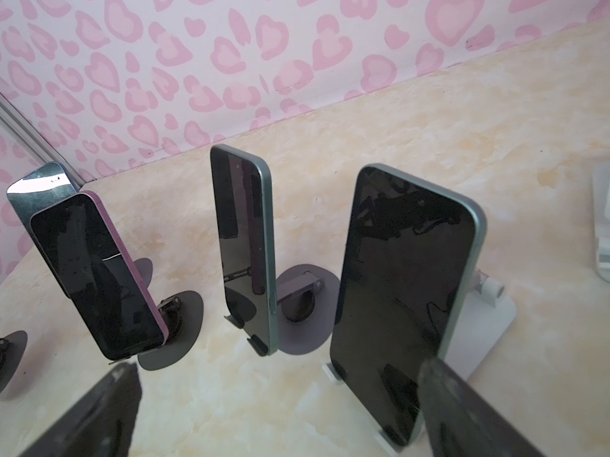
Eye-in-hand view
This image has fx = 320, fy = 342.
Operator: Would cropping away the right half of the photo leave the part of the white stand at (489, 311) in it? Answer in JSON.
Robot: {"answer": "no"}
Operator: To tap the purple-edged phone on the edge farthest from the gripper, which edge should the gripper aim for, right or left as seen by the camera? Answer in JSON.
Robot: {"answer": "left"}
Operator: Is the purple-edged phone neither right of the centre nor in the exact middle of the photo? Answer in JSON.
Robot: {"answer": "yes"}
